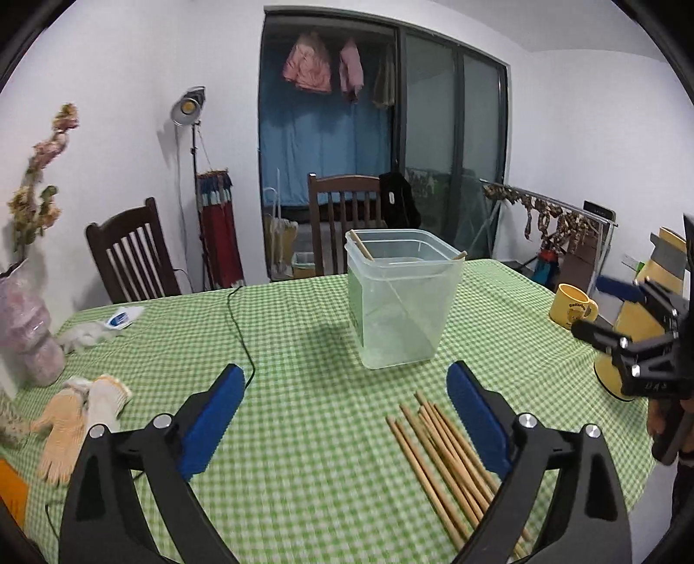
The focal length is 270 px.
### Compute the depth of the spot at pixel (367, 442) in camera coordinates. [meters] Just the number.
0.275

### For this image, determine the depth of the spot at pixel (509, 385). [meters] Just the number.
0.338

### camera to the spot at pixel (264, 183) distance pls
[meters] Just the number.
2.743

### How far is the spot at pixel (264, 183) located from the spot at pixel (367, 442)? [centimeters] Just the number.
298.4

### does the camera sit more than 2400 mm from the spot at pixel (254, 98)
no

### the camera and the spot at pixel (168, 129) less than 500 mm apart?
no

